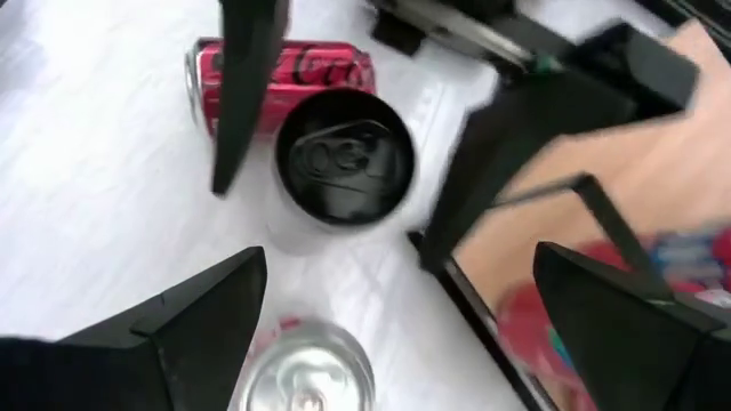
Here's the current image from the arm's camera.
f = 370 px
Checking: how far is the silver-topped can at x=305, y=371 from my camera right now?
Answer:
5.8 in.
Checking: how far is the dark-topped upright can at x=342, y=160 from my camera right now?
Answer:
5.3 in.
Checking: how far is pixel x=540, y=340 from my camera right now?
Answer:
8.5 in.
